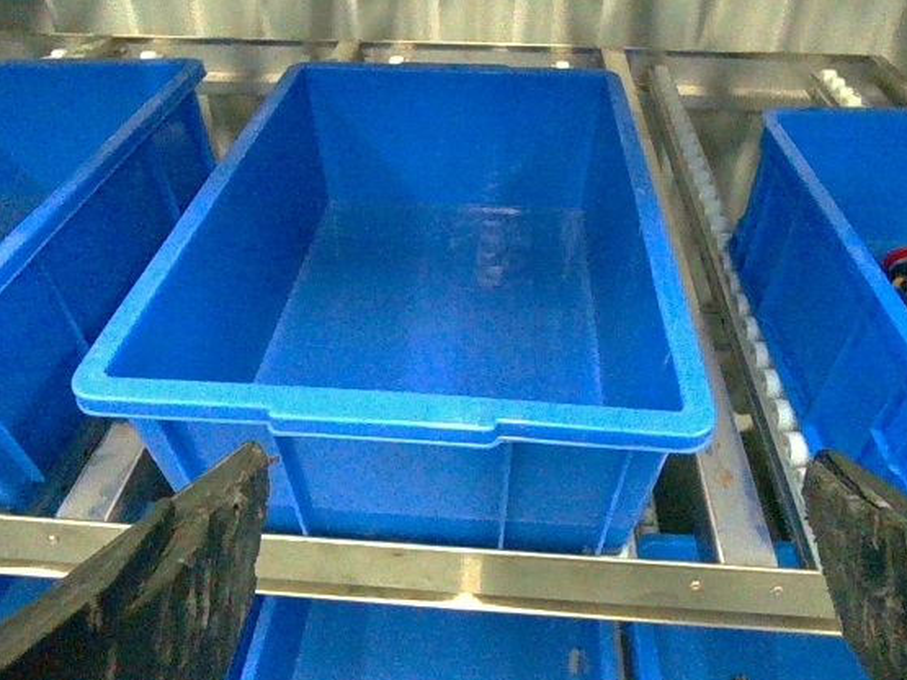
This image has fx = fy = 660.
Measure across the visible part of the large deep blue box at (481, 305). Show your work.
True span ≈ 35.7 cm
Opposite edges: (136, 288), (691, 316)
Span in the image = sqrt((691 - 136)^2 + (316 - 288)^2) = 556 px
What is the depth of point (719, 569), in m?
0.403
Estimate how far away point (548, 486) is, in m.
0.406
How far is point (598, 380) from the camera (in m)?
0.591
